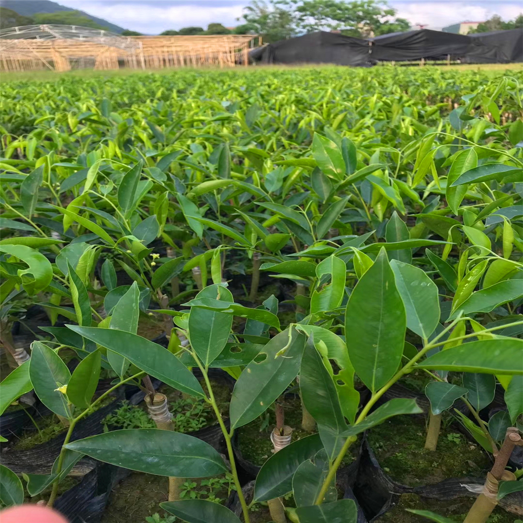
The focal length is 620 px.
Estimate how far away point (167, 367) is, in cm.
48.2
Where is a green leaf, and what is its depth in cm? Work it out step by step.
Position in the image: (154, 452)
Opposite edges: (64, 445), (223, 461)
Apparent size = √((223 - 64)² + (461 - 445)²) = 160 px
True size ≈ 11.9 cm
Distance = focal length × true size / apparent size = 620 × 11.9 / 160 = 46.1 cm
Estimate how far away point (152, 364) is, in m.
0.48
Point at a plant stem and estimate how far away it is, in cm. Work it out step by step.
Position in the image: (370, 407)
Opposite edges: (317, 504), (458, 316)
Apparent size = √((458 - 317)² + (504 - 316)²) = 235 px
True size ≈ 16.8 cm
Distance = focal length × true size / apparent size = 620 × 16.8 / 235 = 44.3 cm
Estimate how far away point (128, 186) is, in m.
0.69
